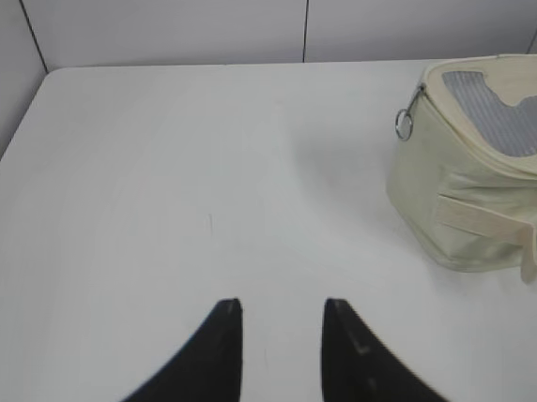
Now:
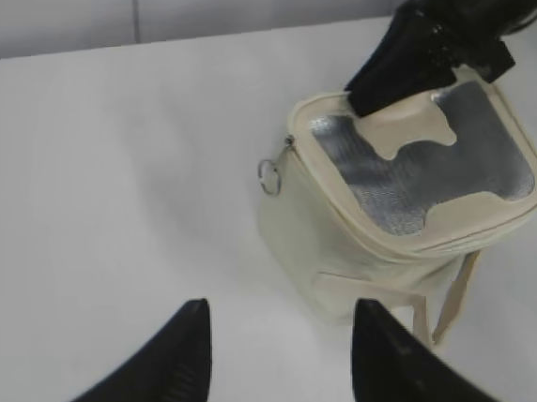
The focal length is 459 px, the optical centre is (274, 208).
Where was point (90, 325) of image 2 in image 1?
[257, 239]
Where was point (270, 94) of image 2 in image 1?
hidden
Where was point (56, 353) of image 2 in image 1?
[231, 250]
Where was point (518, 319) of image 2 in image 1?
out of view
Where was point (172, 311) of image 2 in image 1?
[319, 244]
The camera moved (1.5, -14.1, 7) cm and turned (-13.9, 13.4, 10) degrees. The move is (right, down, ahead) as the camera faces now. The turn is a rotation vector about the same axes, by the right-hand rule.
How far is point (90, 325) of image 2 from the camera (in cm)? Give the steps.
Same point in image 1: (257, 239)
Lens distortion: small
Corrected for the turn = (257, 239) rotated by (13.9, -13.4, -10) degrees = (142, 138)
Shift in y = 138 - 325 = -187 px
Pixels from centre = 138 - 208 = -70 px
Depth = (focal length * move down - pixels from centre * move ahead) / shift = (459 * (-14.1) - (-70) * 7) / (-187) = (-6471.9 - (-490)) / (-187) = -5981.9 / (-187) = 32.0 cm
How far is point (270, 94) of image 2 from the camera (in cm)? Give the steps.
Same point in image 1: hidden, so can't triangulate
Depth ≈ 47.1 cm
